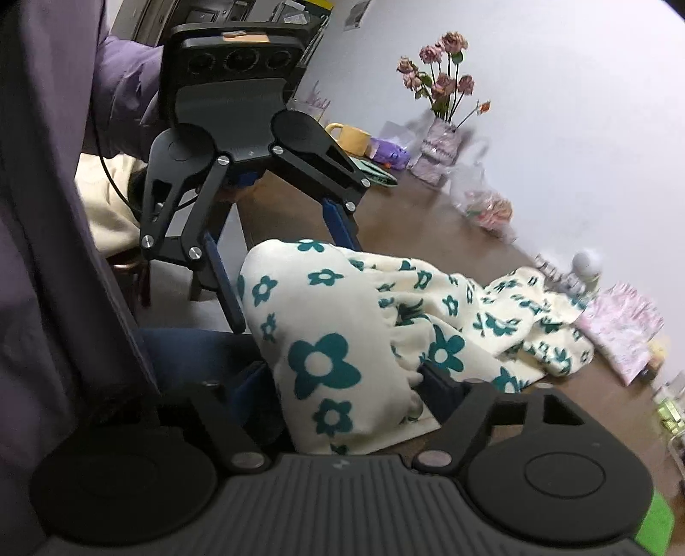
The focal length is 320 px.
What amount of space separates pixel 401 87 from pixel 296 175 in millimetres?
1568

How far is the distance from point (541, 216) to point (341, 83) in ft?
6.089

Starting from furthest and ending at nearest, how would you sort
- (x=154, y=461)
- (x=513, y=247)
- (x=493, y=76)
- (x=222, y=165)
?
(x=493, y=76)
(x=513, y=247)
(x=222, y=165)
(x=154, y=461)

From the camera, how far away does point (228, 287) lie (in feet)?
0.541

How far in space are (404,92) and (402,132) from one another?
1.992ft

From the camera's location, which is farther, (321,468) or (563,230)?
(563,230)

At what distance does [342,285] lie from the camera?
0.138 meters

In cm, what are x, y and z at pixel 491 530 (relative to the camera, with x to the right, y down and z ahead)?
(2.3, 3.8, 3.5)

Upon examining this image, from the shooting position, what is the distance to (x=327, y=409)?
0.119 m

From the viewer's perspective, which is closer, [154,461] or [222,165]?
[154,461]

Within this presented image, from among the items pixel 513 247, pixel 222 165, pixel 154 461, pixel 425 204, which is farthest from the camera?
pixel 513 247

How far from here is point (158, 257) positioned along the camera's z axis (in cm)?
15.5

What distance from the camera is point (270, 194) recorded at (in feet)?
1.185

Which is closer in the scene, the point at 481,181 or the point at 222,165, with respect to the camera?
the point at 222,165

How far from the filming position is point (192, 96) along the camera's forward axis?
16.2cm

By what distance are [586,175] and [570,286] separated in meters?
0.322

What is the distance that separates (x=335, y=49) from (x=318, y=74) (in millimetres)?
281

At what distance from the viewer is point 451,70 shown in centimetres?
95.4

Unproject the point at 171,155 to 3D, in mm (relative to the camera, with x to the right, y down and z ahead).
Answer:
(-106, -83, 162)

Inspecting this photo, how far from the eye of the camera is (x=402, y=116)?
4.514 feet

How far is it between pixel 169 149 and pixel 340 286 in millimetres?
139

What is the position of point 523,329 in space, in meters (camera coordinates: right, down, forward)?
(0.152, 0.033, 0.237)

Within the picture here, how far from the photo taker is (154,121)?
19.0 cm
